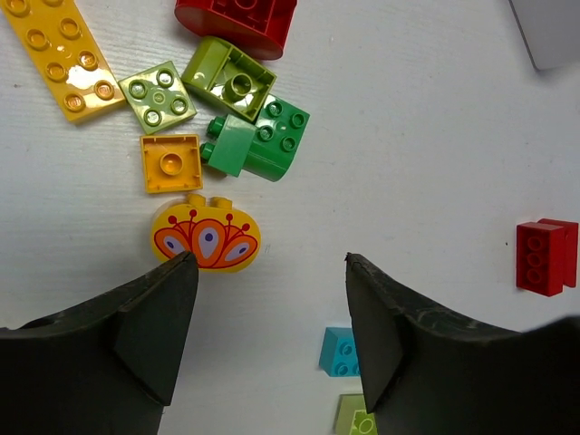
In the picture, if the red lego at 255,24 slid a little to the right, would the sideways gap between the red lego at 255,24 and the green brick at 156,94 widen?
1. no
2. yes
2.

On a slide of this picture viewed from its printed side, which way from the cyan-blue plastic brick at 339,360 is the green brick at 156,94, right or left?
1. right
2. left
2.

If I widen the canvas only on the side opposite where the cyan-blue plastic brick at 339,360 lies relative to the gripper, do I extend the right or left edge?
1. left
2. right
1.

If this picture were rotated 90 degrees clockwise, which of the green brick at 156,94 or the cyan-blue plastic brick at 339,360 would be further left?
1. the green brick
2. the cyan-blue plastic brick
2.

